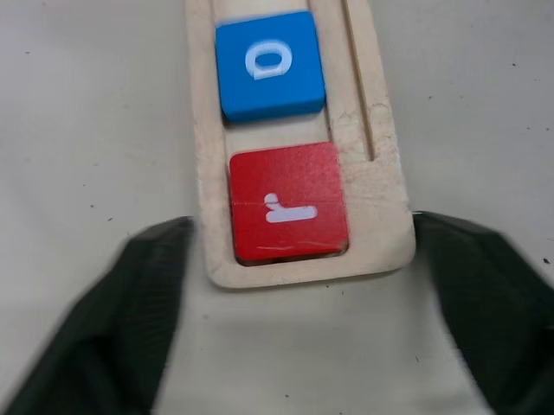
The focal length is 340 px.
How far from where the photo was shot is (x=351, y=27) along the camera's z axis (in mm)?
104

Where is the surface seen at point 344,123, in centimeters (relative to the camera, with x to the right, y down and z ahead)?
(2.0, -2.5, 10.0)

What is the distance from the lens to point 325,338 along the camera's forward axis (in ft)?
0.312

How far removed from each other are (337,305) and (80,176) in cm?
9.1

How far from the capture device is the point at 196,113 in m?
0.102

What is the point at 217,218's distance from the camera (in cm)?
9.5

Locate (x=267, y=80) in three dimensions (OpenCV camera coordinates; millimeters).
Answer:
(-3, -37, 98)

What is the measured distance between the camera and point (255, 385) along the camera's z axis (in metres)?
0.095

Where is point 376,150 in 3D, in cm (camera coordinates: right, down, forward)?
(2.8, -1.6, 9.7)

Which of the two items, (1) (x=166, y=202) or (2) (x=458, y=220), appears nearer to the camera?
(2) (x=458, y=220)

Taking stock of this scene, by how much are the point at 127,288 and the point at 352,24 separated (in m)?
0.097

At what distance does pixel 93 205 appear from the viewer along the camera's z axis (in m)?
0.108

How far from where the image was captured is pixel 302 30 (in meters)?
0.099

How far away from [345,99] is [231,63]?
0.035m

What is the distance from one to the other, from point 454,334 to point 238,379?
2.29 inches

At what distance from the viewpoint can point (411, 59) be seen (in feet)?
0.357

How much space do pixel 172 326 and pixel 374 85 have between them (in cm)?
8.8

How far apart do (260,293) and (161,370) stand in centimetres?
3.3

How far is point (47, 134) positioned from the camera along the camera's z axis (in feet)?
0.371

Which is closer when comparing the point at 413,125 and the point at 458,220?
the point at 458,220
